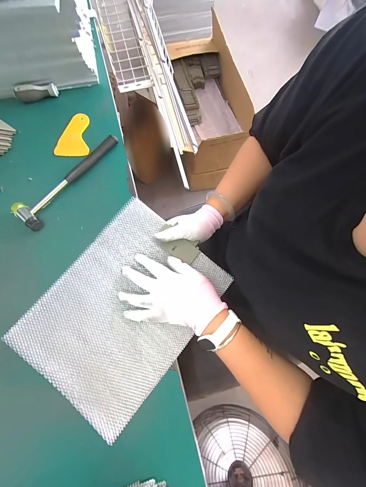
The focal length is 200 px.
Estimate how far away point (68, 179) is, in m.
0.395
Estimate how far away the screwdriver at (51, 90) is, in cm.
45.0
